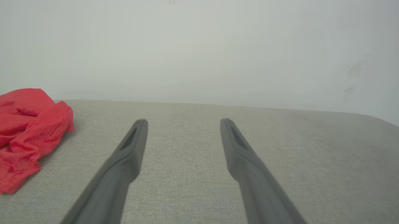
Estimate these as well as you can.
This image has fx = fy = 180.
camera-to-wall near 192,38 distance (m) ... 0.60
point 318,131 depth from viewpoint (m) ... 0.42
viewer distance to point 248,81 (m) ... 0.70
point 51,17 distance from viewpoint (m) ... 0.52
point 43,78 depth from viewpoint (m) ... 0.60
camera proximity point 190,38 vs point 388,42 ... point 190,38
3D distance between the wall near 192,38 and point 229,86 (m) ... 0.22
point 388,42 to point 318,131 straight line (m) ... 0.62
